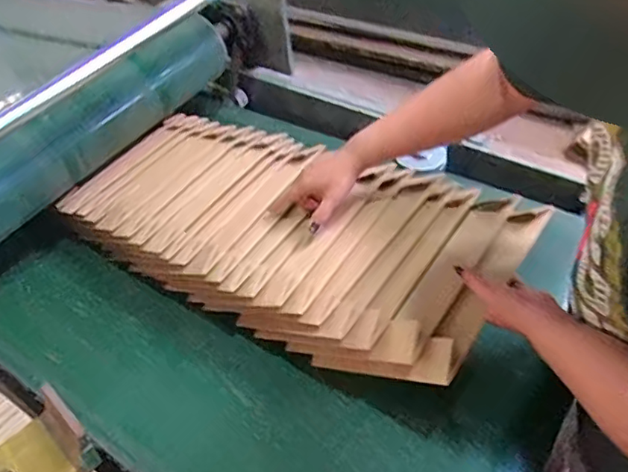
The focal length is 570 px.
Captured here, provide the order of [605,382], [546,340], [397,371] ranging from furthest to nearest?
[397,371] → [546,340] → [605,382]

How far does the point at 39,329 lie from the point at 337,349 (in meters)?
0.507

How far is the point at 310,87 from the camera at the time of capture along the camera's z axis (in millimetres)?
1271

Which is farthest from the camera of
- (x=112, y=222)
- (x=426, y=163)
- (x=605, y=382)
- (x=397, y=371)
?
(x=426, y=163)

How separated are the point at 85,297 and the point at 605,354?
2.544ft

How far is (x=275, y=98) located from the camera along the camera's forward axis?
1322 millimetres

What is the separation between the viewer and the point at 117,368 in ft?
2.722

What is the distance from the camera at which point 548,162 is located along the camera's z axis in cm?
101.3

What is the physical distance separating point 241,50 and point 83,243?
55.1 centimetres

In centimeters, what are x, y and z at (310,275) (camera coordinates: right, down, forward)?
(-0.4, 5.2, 74.5)

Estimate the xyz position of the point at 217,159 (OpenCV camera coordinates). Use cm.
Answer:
(-16.5, -13.1, 97.0)

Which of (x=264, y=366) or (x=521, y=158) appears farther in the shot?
(x=521, y=158)

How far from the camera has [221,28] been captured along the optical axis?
4.029 ft

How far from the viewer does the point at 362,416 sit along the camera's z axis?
72.5 centimetres

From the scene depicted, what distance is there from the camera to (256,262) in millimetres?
783

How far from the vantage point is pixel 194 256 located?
819mm

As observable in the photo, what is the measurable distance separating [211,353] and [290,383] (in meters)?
0.131

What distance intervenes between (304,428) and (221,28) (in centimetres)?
87.5

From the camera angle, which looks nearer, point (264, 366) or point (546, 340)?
point (546, 340)

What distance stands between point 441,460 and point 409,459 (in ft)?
0.123

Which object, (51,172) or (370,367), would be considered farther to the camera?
(51,172)

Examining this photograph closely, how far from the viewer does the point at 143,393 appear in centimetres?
79.7

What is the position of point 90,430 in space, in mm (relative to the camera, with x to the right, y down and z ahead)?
(-298, 260, 758)
